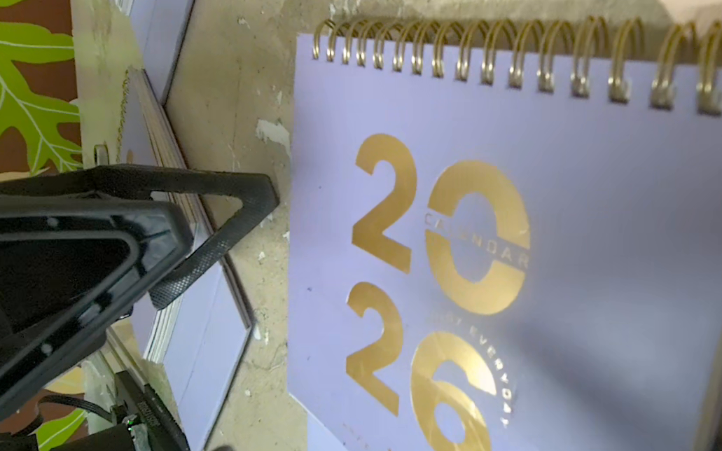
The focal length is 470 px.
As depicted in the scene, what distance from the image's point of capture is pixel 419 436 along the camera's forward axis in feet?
0.510

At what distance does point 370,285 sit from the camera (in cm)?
16.8

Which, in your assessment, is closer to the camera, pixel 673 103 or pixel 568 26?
pixel 673 103

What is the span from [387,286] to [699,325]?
9.7cm

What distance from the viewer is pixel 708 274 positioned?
0.077 meters

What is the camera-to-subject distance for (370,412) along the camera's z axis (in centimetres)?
17.9

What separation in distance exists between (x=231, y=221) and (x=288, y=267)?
0.032 m

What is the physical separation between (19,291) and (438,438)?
0.472 ft

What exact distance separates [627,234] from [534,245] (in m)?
0.023

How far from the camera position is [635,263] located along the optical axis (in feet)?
0.288

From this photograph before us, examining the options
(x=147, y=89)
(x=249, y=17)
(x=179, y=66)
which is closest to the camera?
(x=249, y=17)

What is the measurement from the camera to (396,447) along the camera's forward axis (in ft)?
0.553

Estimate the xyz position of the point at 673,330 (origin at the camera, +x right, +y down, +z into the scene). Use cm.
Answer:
(6.2, 2.0, 8.3)

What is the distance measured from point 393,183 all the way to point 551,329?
66mm

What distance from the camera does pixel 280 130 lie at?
0.743 ft

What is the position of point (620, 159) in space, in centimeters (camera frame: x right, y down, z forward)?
(5.4, -1.3, 8.8)

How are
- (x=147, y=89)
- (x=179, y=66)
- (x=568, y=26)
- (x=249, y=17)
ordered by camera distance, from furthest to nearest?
(x=147, y=89) > (x=179, y=66) > (x=249, y=17) > (x=568, y=26)

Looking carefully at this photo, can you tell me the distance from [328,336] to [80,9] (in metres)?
0.512

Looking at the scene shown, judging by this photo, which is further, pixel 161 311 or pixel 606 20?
pixel 161 311

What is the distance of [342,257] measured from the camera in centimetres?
18.1

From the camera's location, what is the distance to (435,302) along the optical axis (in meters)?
0.140

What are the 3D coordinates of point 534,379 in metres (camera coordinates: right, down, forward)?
(0.043, 0.036, 0.112)

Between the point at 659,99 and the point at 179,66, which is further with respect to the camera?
the point at 179,66
